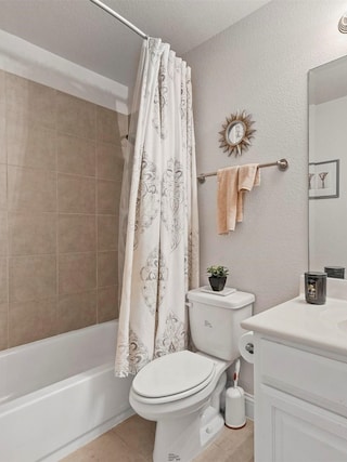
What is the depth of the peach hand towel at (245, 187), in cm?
153.8
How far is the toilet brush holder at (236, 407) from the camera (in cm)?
154.3
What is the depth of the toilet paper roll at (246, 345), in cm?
123.6
